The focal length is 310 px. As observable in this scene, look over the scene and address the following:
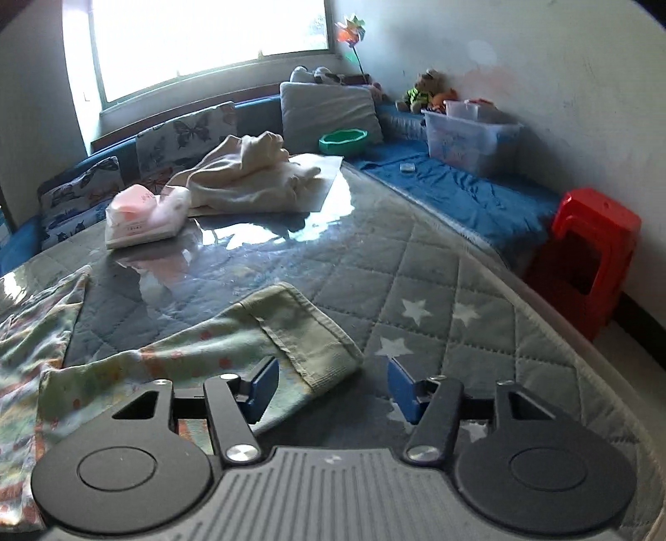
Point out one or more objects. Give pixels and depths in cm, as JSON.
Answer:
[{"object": "plastic sheeting", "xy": [257, 233], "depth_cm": 33.7}, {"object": "red stool", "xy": [591, 249], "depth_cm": 78.2}, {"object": "folded pink-and-white garment", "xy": [145, 216], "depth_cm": 33.4}, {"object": "crumpled cream garment", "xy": [249, 174], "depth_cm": 41.4}]

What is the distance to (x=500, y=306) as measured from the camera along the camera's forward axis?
21.7cm

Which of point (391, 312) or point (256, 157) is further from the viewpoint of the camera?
point (256, 157)

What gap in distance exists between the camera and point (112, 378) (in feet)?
0.59

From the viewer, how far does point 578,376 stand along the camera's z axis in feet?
0.51

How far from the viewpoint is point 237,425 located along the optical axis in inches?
2.59

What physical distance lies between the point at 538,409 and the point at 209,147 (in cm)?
185.5

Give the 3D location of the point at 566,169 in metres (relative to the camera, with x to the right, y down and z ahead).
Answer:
(1.010, -0.512, 0.977)

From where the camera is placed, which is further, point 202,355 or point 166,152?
point 166,152

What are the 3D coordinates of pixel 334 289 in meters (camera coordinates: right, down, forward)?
(0.002, 0.001, 0.251)

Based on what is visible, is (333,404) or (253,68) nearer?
(333,404)

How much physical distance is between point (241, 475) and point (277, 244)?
279 millimetres

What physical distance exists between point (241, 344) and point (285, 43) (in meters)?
2.96

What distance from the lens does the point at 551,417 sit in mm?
60

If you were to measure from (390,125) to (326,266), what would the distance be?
1756mm

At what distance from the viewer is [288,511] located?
0.132ft

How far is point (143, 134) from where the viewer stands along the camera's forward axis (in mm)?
1383

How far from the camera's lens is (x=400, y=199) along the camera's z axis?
37.1 centimetres
